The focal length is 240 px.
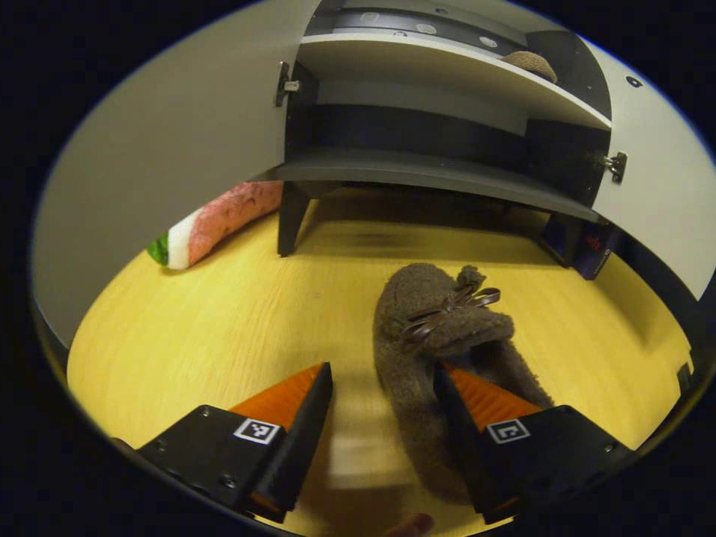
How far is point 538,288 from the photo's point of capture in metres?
0.253

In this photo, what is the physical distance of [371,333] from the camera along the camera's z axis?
19.9cm

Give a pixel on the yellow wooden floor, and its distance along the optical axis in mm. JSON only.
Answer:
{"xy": [220, 335], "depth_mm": 185}

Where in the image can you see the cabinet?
[428, 168]

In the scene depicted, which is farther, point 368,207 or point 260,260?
point 368,207

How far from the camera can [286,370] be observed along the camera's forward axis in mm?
165

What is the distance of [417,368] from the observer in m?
0.142

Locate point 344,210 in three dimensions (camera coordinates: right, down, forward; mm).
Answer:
(-24, -114, 404)

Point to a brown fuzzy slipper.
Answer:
[421,327]

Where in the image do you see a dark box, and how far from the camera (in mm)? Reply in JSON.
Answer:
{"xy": [581, 242], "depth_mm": 259}

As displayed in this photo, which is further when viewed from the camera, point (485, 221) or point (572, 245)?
point (485, 221)

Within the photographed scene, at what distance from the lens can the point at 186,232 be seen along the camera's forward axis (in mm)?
247

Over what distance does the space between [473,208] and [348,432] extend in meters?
0.507

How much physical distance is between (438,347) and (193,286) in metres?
0.268

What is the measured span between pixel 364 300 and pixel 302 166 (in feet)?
0.531

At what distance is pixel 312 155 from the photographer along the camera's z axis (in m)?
0.272

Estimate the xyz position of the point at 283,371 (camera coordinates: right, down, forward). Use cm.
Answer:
(-6.0, 9.0, 16.4)

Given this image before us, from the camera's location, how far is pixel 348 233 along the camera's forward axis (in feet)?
1.112

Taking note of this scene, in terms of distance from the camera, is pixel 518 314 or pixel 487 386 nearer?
pixel 487 386

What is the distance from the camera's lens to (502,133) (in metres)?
0.349

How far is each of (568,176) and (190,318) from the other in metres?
0.597

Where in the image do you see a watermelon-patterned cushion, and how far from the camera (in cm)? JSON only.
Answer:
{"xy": [220, 224], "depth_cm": 28.4}
